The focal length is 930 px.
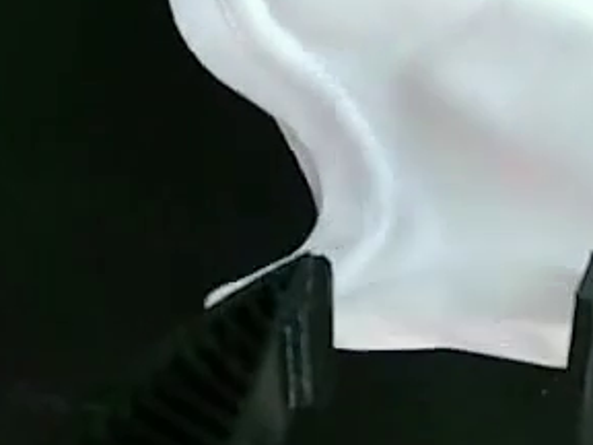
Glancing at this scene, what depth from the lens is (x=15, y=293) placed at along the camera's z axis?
0.227m

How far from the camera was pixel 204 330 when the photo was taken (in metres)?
0.117

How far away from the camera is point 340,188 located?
7.91 inches

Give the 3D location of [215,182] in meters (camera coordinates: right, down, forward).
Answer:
(-0.018, -0.009, 0.209)

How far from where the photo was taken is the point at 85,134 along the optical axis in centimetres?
20.6

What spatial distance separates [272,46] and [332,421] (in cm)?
9.7

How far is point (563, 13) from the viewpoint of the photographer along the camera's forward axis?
6.92 inches

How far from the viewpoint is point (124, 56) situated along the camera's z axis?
0.645 ft

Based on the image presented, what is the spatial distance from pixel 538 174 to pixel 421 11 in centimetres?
4.4

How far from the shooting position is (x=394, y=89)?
0.190 meters

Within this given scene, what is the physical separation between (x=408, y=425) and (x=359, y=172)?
0.069 meters

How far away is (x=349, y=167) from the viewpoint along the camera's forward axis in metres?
0.198

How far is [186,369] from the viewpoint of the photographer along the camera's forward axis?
0.362 feet

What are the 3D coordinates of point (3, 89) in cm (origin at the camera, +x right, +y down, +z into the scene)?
(-6.2, -2.8, 20.3)

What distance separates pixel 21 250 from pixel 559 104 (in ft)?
0.410

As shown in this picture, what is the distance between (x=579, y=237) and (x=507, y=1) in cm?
5.7

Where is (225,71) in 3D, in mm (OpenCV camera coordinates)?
(-14, -31, 189)
